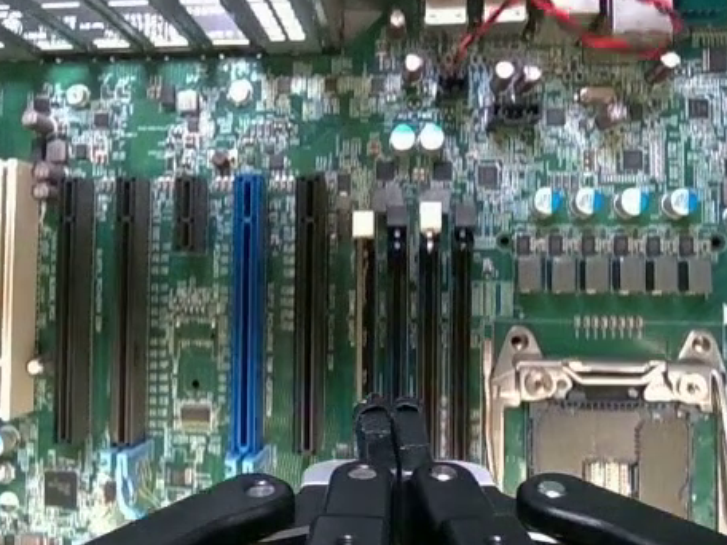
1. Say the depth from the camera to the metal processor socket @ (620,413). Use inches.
About 8 in.
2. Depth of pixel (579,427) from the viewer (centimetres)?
About 20 cm.
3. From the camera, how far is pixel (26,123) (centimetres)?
About 20 cm.
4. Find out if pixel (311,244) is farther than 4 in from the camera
Yes.
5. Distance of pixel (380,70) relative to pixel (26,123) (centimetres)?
About 12 cm.
